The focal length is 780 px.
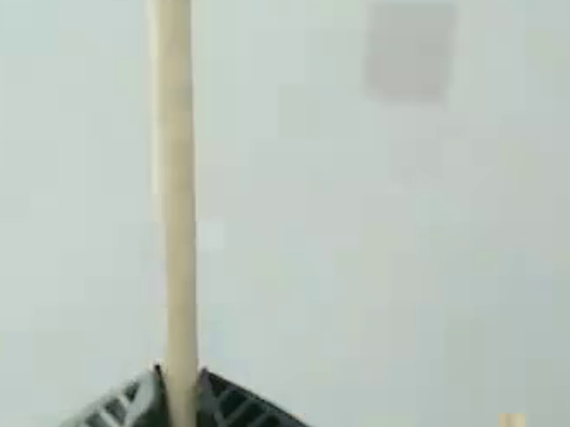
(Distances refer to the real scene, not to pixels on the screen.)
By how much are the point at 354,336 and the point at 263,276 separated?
0.07 m

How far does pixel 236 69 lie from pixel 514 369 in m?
0.27

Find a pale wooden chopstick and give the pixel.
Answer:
[174, 180]

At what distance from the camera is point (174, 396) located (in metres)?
0.12

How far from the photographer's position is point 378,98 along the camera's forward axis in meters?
0.46

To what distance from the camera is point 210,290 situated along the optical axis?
467 millimetres

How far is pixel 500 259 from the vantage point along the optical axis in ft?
1.66

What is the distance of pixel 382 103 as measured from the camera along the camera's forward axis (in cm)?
46.4

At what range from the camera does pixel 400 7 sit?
45.2 centimetres

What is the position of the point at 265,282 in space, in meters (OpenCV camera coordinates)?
(-0.012, 0.042, 0.473)

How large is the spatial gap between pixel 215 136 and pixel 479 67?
162 millimetres

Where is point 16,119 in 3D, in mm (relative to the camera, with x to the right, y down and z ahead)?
(-147, -52, 421)

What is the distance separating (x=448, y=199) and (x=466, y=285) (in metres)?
0.06

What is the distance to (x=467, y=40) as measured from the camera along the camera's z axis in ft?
1.53

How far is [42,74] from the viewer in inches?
16.49
